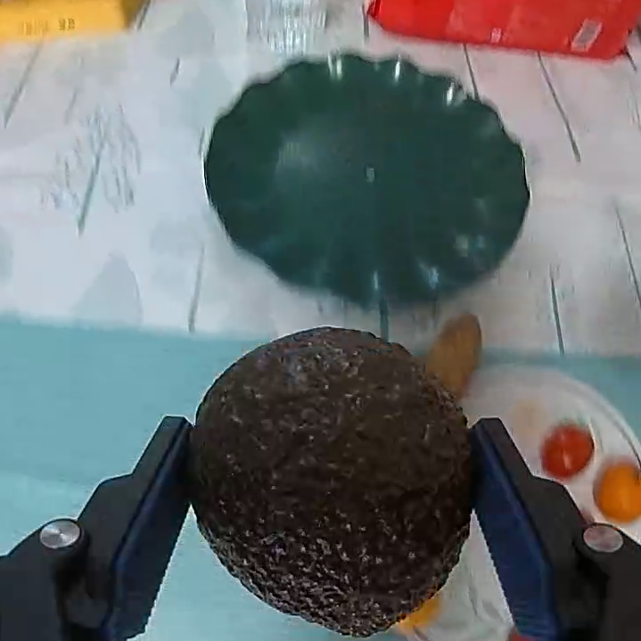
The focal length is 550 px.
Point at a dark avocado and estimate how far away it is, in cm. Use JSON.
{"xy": [329, 472], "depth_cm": 8.6}
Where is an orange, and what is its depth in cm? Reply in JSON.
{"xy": [621, 488], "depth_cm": 28.7}
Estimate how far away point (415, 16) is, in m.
0.47
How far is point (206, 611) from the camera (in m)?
0.28
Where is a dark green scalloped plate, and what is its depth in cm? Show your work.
Pixel: (364, 178)
Endpoints: (213, 130), (521, 224)
Apparent size = √((521 − 213)² + (224 − 130)²) = 322 px
Real size ≈ 24.2 cm
Depth = focal length × real size ÷ apparent size = 550 × 24.2 ÷ 322 = 41.3 cm
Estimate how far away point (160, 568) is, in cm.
8.2
